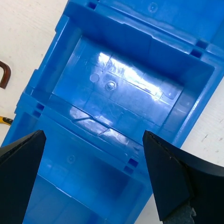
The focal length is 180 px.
Query: Estimate the real-world distance between the surface at x=164, y=31 and the bins near x=47, y=70.
Result: I get 19.3 centimeters.
Query: I want to know how far the surface at x=155, y=121 is from the surface at x=212, y=32.
Result: ~16.9 centimeters
Query: how far away is the bins near x=47, y=70 from the camera in this shot
Result: Maybe 30.5 centimeters.
Query: The surface at x=199, y=24 to the surface at x=85, y=144, how far?
Result: About 26.5 centimeters, straight-line.
